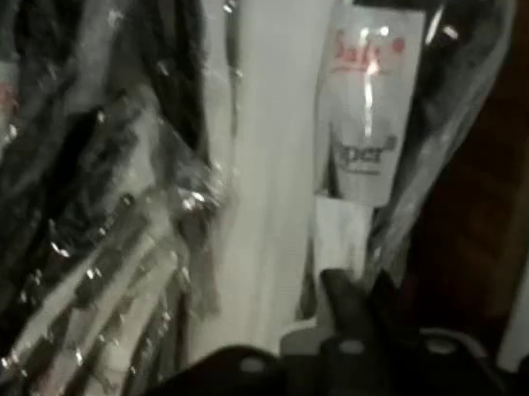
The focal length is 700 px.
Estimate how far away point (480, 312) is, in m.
0.261
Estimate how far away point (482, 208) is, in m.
0.256
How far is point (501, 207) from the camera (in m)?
0.249
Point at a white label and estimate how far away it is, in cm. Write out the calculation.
Position in the image: (375, 43)
Endpoints: (347, 199), (380, 9)
Span in pixels = √((380 - 347)² + (199 - 9)²) = 193 px
True span ≈ 4.1 cm
Depth = focal length · true span / span in pixels = 700 · 4.1 / 193 = 14.9 cm
